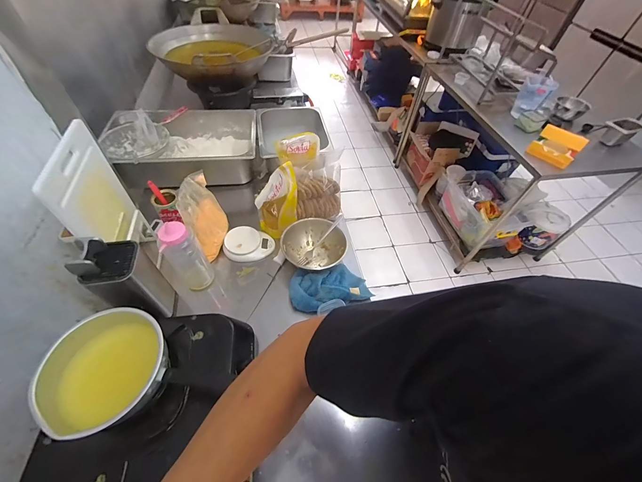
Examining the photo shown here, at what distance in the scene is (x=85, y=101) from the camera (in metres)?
1.027

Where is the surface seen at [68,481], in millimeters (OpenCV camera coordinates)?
(-419, 399, 454)

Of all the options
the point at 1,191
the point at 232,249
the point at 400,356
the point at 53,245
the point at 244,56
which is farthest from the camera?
the point at 244,56

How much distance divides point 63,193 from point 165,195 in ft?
0.959

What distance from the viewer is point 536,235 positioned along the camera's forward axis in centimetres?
174.4

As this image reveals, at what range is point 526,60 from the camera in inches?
59.52

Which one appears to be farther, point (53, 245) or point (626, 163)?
point (626, 163)

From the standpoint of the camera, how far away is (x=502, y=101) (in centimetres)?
162.6

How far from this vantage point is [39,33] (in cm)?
86.2

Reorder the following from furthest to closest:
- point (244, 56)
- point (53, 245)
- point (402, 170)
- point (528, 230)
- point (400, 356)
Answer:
point (402, 170) > point (528, 230) > point (244, 56) > point (53, 245) > point (400, 356)

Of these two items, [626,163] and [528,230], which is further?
[528,230]

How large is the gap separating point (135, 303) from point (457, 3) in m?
2.452

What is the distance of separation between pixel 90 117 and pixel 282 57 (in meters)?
1.011

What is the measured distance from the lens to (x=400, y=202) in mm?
2348

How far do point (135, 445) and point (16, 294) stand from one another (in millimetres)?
422

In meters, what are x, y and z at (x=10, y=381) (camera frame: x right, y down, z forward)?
(-0.730, 0.329, 0.643)

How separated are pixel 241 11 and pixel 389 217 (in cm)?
171.9

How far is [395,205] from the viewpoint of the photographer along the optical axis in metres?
2.318

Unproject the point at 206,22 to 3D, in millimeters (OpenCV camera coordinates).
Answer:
(-550, -1051, 1320)

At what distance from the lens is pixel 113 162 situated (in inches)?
34.53

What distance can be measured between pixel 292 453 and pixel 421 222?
1.940m

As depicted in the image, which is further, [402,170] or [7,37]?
[402,170]

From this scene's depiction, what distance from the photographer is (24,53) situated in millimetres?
582
